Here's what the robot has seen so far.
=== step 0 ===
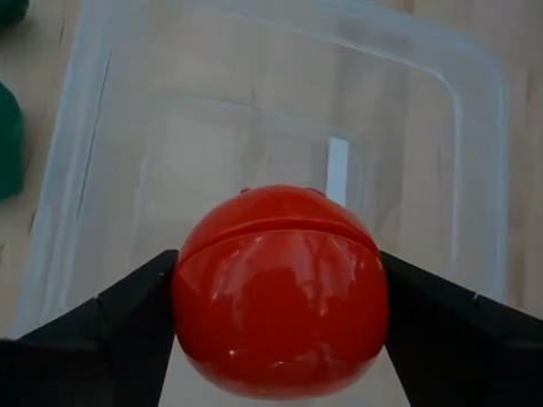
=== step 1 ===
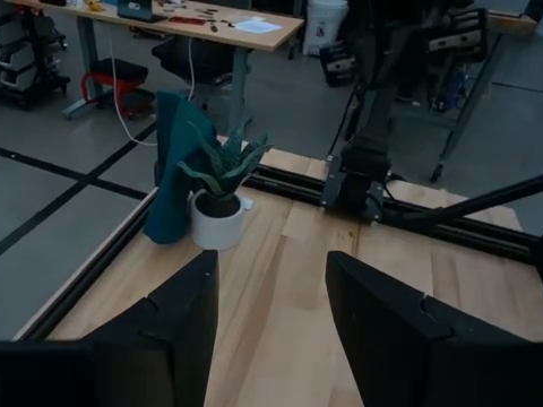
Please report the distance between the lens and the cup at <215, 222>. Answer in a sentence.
The camera's distance to the cup at <215, 222> comes out to 62.7 cm.

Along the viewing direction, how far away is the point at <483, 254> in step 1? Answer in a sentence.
Measured from the camera, the point at <483, 254> in step 1 is 76.8 cm away.

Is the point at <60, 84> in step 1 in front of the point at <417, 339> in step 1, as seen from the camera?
nope

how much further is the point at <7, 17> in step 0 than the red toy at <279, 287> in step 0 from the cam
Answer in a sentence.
The depth of the point at <7, 17> in step 0 exceeds that of the red toy at <279, 287> in step 0 by 7.3 cm.

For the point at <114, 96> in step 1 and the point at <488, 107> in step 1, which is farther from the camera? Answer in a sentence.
As for the point at <114, 96> in step 1 and the point at <488, 107> in step 1, the farther away is the point at <488, 107> in step 1.

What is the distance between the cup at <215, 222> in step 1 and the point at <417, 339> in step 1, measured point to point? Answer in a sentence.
The distance of the cup at <215, 222> in step 1 from the point at <417, 339> in step 1 is about 57.7 cm.

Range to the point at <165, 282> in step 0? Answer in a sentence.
The camera's distance to the point at <165, 282> in step 0 comes out to 8.5 cm.

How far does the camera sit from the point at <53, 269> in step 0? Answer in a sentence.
The point at <53, 269> in step 0 is at a depth of 17.1 cm.

